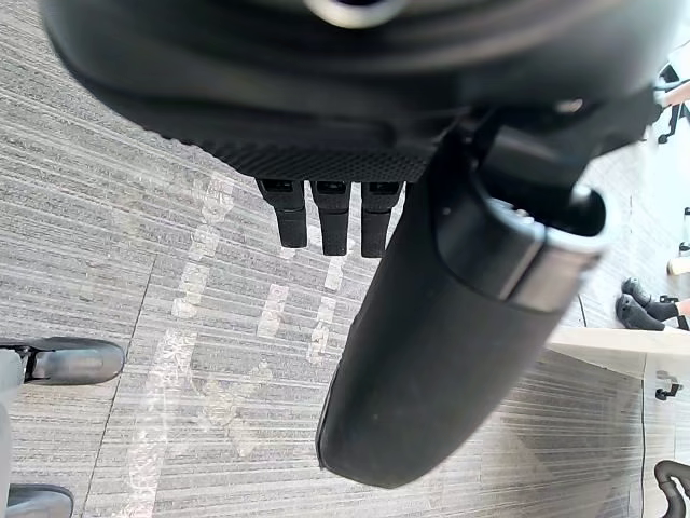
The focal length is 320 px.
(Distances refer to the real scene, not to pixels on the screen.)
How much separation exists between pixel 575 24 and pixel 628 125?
1.9 centimetres

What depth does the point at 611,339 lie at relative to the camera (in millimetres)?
905

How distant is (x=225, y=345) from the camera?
0.610 m

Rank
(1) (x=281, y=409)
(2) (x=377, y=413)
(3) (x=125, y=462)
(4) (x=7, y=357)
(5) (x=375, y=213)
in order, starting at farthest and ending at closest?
(1) (x=281, y=409) → (3) (x=125, y=462) → (4) (x=7, y=357) → (5) (x=375, y=213) → (2) (x=377, y=413)

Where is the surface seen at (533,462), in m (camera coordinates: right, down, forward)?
(0.606, 0.652, 1.139)

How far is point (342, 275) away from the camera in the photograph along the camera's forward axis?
752mm

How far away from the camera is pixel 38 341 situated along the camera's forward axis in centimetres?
46.1

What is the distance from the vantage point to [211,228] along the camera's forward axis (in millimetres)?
598

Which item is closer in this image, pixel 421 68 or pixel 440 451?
pixel 421 68

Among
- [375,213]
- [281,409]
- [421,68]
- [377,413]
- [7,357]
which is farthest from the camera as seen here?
[281,409]

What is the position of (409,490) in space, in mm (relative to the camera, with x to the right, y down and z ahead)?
(124, 546, 829)

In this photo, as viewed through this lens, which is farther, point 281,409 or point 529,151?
point 281,409

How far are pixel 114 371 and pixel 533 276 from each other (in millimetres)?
634

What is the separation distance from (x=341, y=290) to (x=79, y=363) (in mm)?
470

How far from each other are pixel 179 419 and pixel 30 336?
0.252 m

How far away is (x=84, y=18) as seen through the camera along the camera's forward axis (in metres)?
0.038

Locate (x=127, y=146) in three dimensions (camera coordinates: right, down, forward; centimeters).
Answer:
(-37.5, -21.0, 51.8)

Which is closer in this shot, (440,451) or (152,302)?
(440,451)

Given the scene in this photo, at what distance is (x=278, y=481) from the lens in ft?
2.153

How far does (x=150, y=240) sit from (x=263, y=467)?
0.479 meters

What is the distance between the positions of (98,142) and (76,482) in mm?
522

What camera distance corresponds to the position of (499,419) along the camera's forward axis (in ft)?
3.440

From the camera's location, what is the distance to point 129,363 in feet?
1.734
